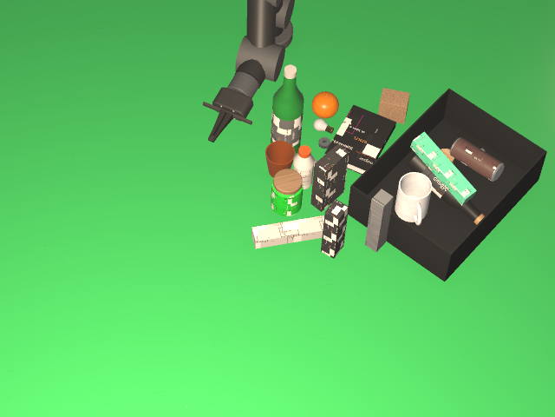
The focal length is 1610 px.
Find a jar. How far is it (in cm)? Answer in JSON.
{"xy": [286, 192], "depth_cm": 386.7}
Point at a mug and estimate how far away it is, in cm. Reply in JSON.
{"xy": [413, 197], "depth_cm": 399.2}
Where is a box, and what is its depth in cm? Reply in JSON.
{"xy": [394, 105], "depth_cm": 407.6}
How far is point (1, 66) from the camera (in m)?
4.186
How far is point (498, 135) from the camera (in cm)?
403.3
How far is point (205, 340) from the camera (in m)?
3.749
